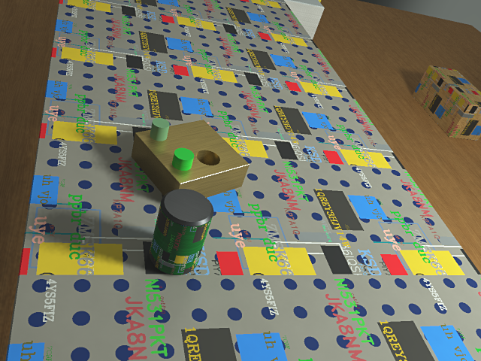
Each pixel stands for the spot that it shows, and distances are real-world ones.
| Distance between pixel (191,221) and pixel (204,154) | 25.7 cm |
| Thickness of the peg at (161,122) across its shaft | 3.0 cm |
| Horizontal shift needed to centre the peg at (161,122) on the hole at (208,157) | 9.8 cm |
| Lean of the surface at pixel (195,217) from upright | 89° |
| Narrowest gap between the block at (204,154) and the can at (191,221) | 7.2 cm |
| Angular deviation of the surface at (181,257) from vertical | 0° |
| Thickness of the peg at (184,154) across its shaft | 3.3 cm |
